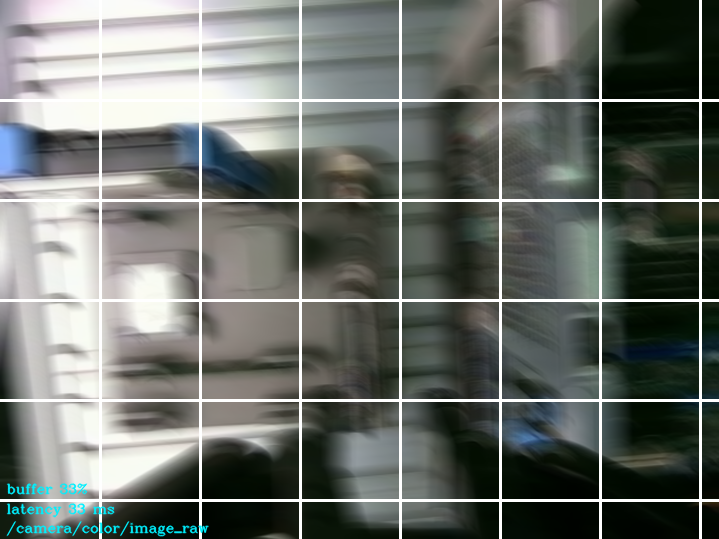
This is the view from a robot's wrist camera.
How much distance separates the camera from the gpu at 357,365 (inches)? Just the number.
10.5
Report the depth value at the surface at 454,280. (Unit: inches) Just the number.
12.8
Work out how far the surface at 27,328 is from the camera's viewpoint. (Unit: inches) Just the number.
13.3
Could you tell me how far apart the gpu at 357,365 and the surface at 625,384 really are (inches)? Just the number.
8.5
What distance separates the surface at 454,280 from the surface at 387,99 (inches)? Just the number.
5.7
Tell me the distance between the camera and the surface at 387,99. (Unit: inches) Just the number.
13.0
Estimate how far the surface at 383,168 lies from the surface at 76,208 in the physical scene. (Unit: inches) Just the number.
9.3
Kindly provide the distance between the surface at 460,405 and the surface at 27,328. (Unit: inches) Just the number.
13.3
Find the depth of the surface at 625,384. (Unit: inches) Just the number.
13.1
